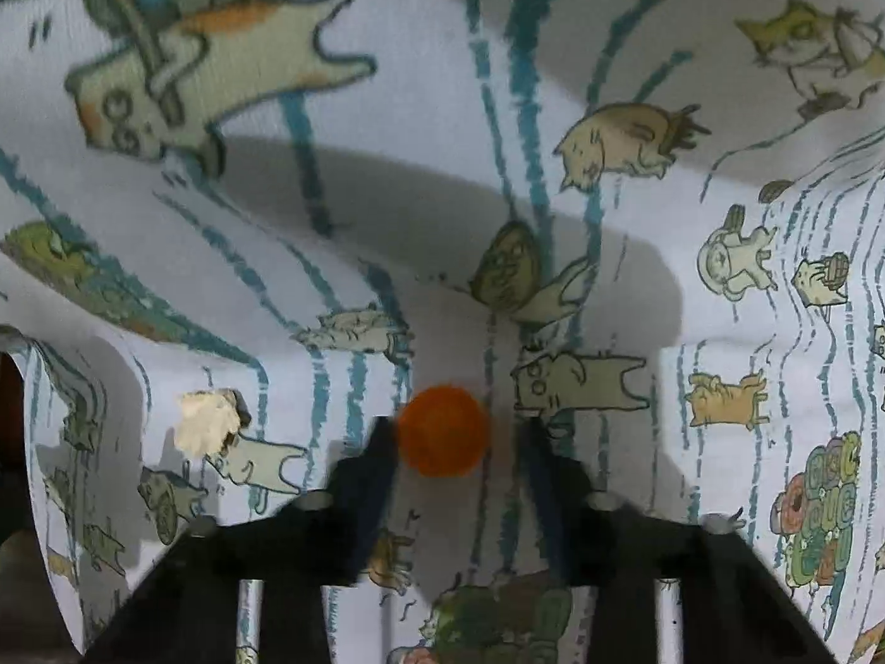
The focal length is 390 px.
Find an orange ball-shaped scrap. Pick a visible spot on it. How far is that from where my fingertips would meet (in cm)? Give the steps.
Where the fingertips would meet: at (461, 433), depth ≈ 12.9 cm
Orange ball-shaped scrap: at (444, 432), depth ≈ 12.6 cm
Ahead = object depth - fingertip depth = 12.6 - 12.9 = -0.3 cm
Right of the fingertips ≈ -0.6 cm
Down from the fingertips ≈ -0.1 cm
Total distance = √(ahead² + right² + down²) = √((-0.3)² + (-0.6)² + (-0.1)²) = 0.7 cm
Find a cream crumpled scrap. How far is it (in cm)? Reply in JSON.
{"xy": [207, 423], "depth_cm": 14.5}
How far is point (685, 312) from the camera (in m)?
0.118
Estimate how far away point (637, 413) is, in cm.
13.1
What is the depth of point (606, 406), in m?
0.133
